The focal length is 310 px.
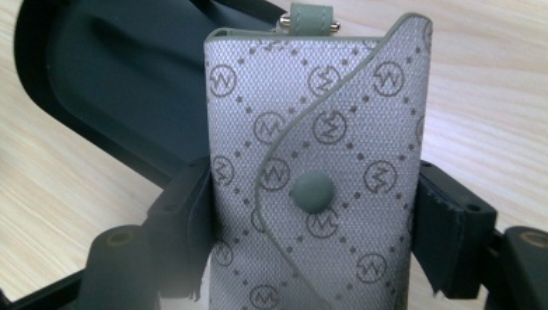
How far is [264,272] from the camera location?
0.082 m

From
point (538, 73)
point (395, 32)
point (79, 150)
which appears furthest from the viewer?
point (79, 150)

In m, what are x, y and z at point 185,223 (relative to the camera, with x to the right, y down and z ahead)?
(-0.020, 0.015, 0.068)

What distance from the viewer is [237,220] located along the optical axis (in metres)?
0.082

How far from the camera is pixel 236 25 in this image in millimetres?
245

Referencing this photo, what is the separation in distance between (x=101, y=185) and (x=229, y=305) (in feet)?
0.768

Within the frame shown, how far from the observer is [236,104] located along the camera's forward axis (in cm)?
7.6

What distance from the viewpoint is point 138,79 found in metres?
0.268

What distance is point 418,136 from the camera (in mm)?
75

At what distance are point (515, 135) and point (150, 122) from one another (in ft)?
0.884

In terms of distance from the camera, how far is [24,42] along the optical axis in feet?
0.916

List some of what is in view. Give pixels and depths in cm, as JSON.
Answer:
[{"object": "grey woven key case", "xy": [318, 180], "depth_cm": 7.5}]

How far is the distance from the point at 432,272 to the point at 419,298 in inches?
5.33

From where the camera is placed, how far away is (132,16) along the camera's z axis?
27.4cm

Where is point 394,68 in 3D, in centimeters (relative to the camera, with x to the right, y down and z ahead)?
(2.8, -2.0, 7.0)

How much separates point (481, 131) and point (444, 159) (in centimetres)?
2.9

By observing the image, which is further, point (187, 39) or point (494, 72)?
point (187, 39)

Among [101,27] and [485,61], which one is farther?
[101,27]
